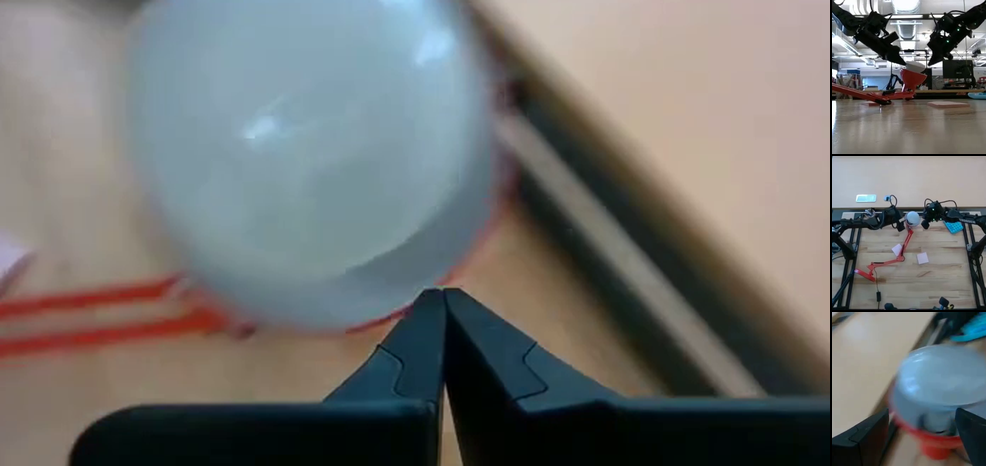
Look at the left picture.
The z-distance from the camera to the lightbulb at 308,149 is 0.113 metres.
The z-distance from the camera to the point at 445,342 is 0.080 metres.
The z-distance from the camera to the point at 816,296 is 0.258 metres.
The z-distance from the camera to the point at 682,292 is 0.266 metres.
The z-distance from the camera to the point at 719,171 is 0.294 metres.
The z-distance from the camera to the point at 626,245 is 0.271 metres.
